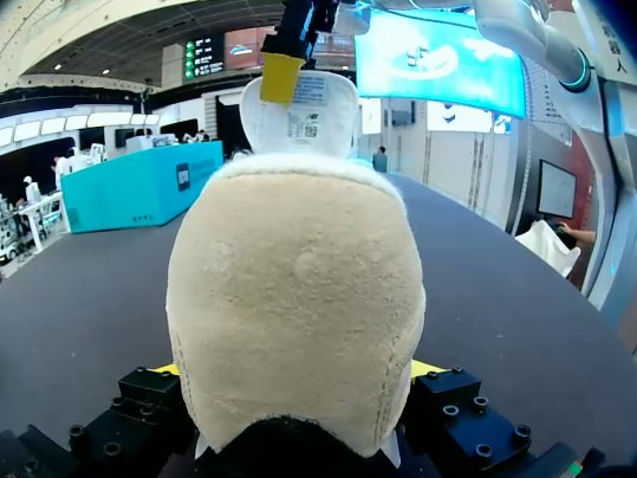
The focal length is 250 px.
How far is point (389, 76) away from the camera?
1.234 metres

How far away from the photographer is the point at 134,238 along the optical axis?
330 millimetres

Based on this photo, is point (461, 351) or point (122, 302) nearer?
point (461, 351)

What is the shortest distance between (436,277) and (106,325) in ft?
1.053

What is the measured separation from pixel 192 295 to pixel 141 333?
0.158m

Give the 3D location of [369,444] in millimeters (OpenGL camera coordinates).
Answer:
(14, -53, -48)

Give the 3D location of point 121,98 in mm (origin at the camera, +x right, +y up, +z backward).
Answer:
(-5082, 3933, -4294)

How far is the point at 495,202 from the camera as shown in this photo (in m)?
2.712

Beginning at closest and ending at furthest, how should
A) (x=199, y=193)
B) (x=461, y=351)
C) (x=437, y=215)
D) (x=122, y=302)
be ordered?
(x=461, y=351)
(x=122, y=302)
(x=437, y=215)
(x=199, y=193)

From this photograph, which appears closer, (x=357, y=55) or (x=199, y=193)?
(x=199, y=193)

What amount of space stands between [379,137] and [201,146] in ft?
19.115

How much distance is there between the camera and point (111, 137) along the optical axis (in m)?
4.371

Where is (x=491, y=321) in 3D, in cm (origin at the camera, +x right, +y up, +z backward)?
(15.2, -6.7, -17.1)

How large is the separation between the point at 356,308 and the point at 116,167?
0.481 metres

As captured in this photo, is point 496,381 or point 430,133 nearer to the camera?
point 496,381

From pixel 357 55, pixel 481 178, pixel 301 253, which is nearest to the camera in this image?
pixel 301 253

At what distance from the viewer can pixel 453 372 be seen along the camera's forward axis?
0.227ft

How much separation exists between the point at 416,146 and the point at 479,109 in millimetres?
4126

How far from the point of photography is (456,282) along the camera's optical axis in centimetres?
23.2

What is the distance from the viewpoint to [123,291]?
0.640 feet

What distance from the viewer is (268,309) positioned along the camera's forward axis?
4.8 cm

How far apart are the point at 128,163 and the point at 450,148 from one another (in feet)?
15.017

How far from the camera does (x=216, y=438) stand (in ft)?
0.146
